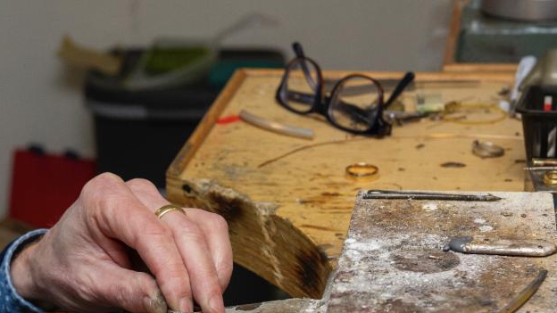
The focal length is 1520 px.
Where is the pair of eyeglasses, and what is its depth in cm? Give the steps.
Location: (341, 99)
Opposite edges: (282, 79), (384, 110)
Span in the image = √((384 − 282)² + (110 − 79)²) = 107 px
True span ≈ 8.9 cm
Distance from the camera = focal length × true span ÷ span in the image = 1520 × 8.9 ÷ 107 = 126.4 cm
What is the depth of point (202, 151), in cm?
118.1
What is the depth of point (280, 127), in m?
1.221
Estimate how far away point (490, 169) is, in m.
1.115
